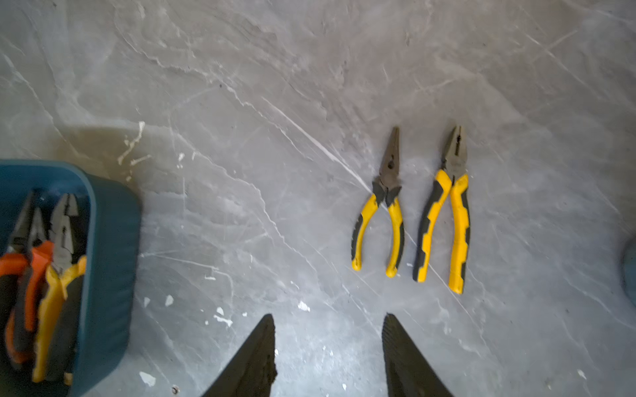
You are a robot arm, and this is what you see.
Prompt: Find the depth of the spot at pixel <582, 83>. Tell me briefly.
Response: Estimated at 26.5 cm.

Prompt: What's the depth to the spot at pixel <312, 223>? Tell me briefly.
Response: 27.6 cm from the camera.

Prompt: camera to the spot at pixel <456, 60> distance pls
Tell me briefly.
Response: Roughly 27.9 cm from the viewpoint.

